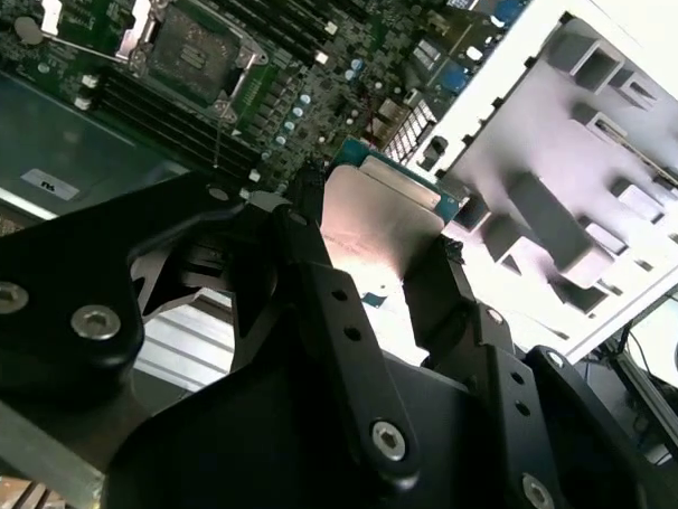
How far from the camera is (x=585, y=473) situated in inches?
3.46

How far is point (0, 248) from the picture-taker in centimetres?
6.7

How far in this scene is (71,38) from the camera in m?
0.344

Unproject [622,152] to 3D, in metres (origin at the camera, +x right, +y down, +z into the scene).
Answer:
(0.260, -0.094, 0.403)

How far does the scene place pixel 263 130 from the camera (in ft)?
1.243

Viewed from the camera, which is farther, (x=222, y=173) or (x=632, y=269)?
(x=632, y=269)

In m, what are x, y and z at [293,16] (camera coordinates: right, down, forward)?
(-0.034, -0.181, 0.334)

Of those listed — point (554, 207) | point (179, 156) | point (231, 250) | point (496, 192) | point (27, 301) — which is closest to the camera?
point (27, 301)

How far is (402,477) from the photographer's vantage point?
0.058 meters

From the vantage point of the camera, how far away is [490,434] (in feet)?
0.252

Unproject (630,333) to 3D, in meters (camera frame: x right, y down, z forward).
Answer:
(0.950, 0.259, 1.430)

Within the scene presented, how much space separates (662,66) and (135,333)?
45.7cm

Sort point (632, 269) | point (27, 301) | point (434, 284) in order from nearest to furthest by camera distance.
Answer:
point (27, 301) → point (434, 284) → point (632, 269)

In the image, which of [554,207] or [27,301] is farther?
[554,207]

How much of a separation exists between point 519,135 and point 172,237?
380 mm

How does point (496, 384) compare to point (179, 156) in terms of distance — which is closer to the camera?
point (496, 384)

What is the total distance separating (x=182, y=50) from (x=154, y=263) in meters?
0.316

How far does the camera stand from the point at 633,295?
1.631ft

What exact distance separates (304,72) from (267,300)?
0.297 meters

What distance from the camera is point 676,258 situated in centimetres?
47.0

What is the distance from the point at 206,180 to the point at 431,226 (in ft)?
0.247

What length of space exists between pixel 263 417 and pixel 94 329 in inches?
1.08

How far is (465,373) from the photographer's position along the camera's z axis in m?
0.101
